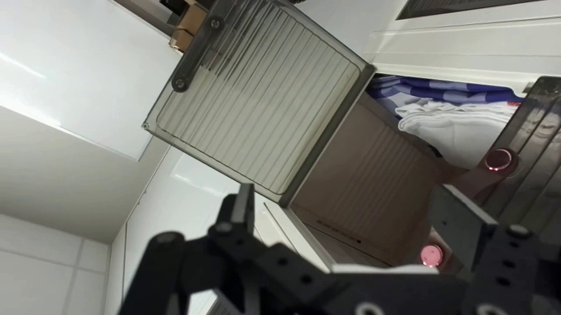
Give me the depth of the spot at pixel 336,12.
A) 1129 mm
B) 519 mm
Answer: A
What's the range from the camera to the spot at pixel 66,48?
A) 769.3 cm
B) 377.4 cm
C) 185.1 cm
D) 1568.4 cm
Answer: C
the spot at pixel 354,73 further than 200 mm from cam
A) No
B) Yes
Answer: B
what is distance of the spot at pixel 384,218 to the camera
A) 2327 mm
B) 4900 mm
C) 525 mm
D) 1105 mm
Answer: C
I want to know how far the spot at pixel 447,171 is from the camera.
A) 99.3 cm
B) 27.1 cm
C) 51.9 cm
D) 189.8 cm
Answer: C
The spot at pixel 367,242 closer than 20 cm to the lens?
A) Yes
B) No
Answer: B
